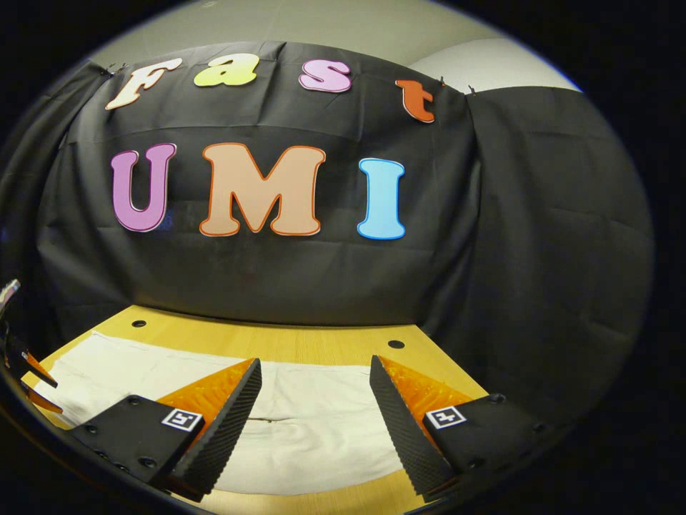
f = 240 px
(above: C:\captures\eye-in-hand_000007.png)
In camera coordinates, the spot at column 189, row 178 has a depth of 47 centimetres.
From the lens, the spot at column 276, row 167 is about 54 centimetres away.
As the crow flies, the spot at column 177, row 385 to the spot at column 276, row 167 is 62 centimetres.
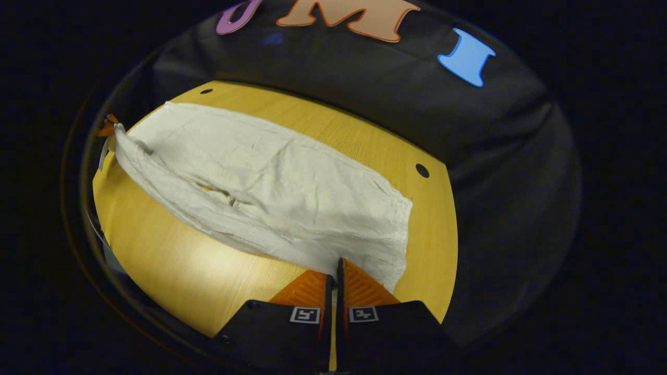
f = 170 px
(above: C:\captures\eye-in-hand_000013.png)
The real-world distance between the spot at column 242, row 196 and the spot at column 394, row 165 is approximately 34 centimetres.
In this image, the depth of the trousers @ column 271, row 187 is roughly 24 centimetres.
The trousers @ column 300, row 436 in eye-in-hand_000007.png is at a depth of 25 centimetres.
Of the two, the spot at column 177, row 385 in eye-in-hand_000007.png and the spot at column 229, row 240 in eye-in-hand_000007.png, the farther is the spot at column 229, row 240 in eye-in-hand_000007.png.
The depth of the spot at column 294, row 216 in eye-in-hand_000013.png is 23 centimetres.
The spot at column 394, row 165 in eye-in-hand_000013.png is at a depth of 39 centimetres.
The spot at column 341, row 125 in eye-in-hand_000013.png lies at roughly 40 centimetres from the camera.
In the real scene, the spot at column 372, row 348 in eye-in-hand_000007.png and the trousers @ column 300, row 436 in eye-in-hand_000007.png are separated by 34 centimetres, point to point.
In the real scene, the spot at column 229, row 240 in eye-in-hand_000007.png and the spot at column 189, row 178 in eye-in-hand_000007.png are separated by 23 centimetres, point to point.
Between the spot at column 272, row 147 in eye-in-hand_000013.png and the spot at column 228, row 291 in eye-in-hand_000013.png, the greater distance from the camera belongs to the spot at column 272, row 147 in eye-in-hand_000013.png.
